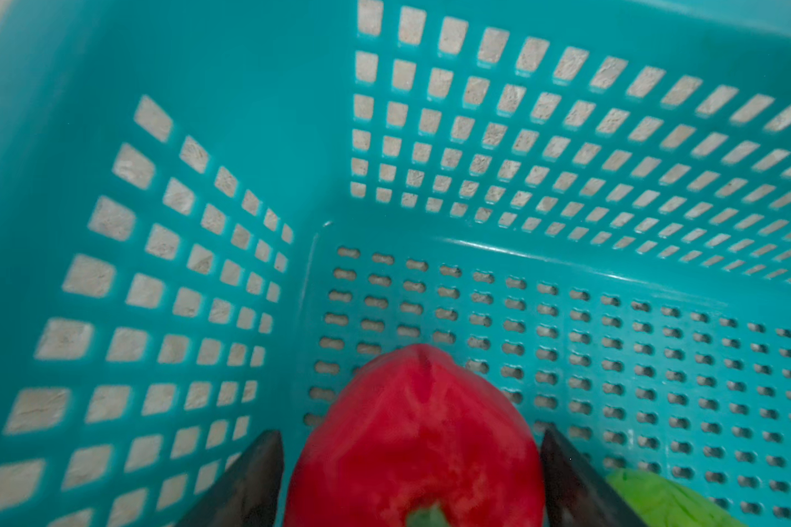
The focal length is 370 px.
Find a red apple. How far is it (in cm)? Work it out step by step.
Pixel: (414, 464)
Edge pixels: (302, 451), (537, 451)
Size in pixels = 537 - 302 = 235 px
Real size ~ 5.4 cm
Depth = focal length * real size / size in pixels = 370 * 5.4 / 235 = 8.5 cm
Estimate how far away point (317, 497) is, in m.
0.08
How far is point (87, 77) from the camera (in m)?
0.06
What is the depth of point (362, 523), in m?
0.07
